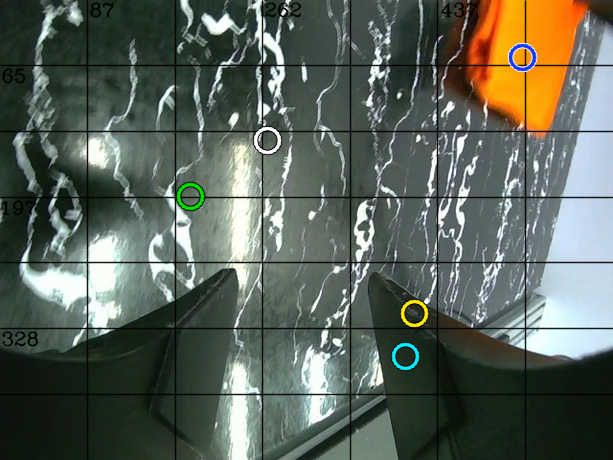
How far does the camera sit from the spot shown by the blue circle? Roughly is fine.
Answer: 389 millimetres
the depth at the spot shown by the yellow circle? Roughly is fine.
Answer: 99 millimetres
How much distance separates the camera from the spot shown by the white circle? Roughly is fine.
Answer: 230 millimetres
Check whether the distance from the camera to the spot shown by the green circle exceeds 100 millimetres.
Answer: yes
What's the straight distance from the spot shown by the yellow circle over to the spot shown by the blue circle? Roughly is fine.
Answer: 407 millimetres
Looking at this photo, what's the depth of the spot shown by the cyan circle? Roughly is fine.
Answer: 99 millimetres
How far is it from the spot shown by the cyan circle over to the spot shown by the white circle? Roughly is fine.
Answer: 166 millimetres
